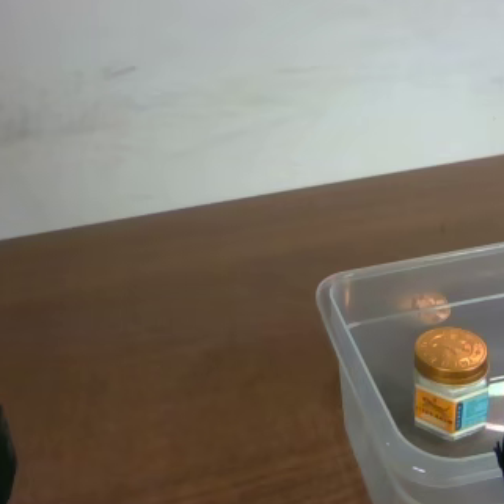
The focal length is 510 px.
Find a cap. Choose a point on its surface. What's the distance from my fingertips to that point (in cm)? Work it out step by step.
Where the fingertips would meet: pixel (257, 430), depth ~ 9.5 cm
Cap: pixel (451, 349), depth ~ 28.2 cm
Ahead = object depth - fingertip depth = 28.2 - 9.5 = 18.7 cm
Right of the fingertips ~ 10.6 cm
Down from the fingertips ~ 2.2 cm
Straight-line distance = sqrt(ahead**2 + right**2 + down**2) = sqrt(18.7**2 + 10.6**2 + 2.2**2) = 21.6 cm
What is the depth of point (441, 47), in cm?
59.7
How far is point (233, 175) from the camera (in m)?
0.624
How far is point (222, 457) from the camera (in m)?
0.304
